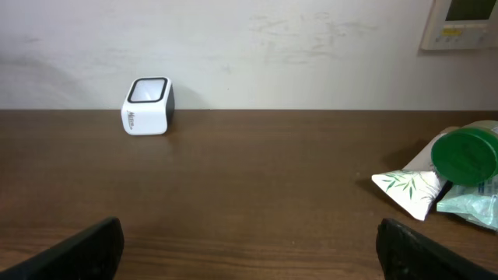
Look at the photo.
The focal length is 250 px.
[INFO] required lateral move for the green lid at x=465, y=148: Right
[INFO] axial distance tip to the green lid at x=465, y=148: 20 cm
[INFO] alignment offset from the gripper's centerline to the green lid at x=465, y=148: Right 26 cm and down 7 cm
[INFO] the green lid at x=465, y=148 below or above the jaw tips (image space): Above
